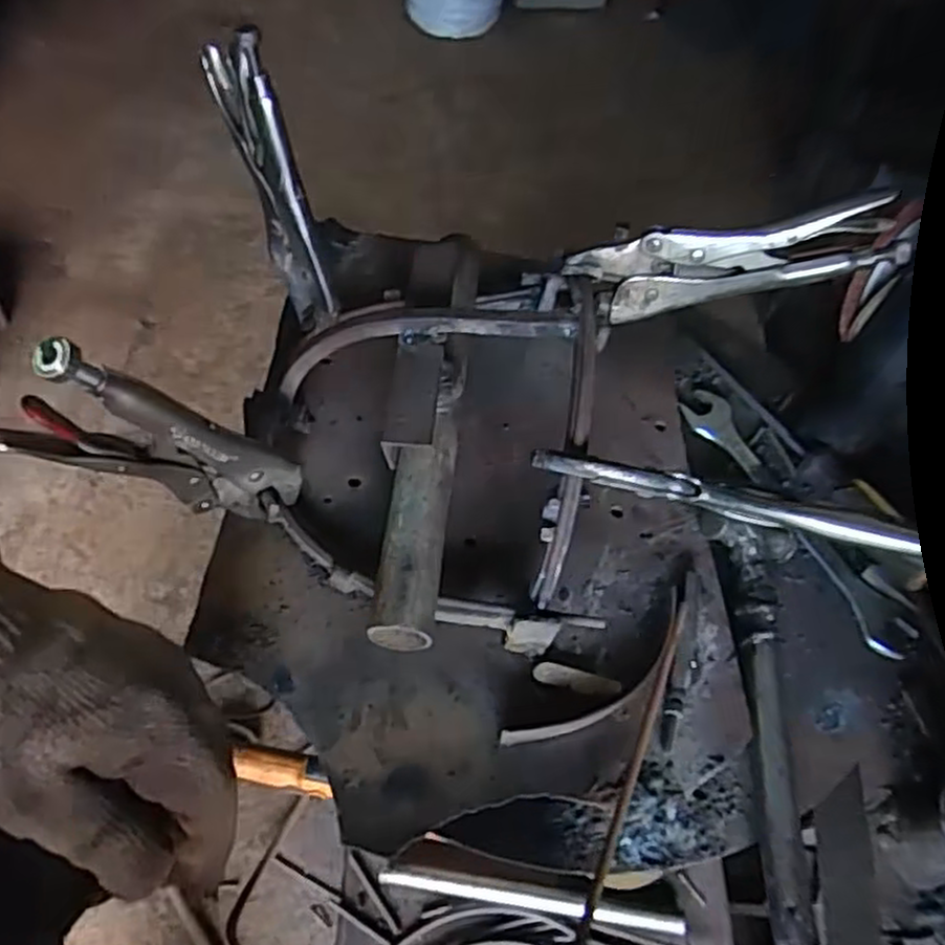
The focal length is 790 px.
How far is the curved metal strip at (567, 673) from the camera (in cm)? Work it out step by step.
Edge pixels: (502, 731), (679, 633)
True size ≈ 10.8 cm
Size in pixels = √((679 - 502)² + (731 - 633)²) = 202 px
Depth = focal length · true size / size in pixels = 790 · 10.8 / 202 = 42.2 cm
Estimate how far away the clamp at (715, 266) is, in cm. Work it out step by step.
Edge pixels: (566, 275), (888, 219)
True size ≈ 17.7 cm
Size in pixels = √((888 - 566)² + (275 - 219)²) = 327 px
Depth = focal length · true size / size in pixels = 790 · 17.7 / 327 = 42.8 cm
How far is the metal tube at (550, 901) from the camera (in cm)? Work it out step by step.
Edge pixels: (388, 871), (686, 930)
True size ≈ 24.9 cm
Size in pixels = √((686 - 388)² + (930 - 871)²) = 304 px
Depth = focal length · true size / size in pixels = 790 · 24.9 / 304 = 64.7 cm
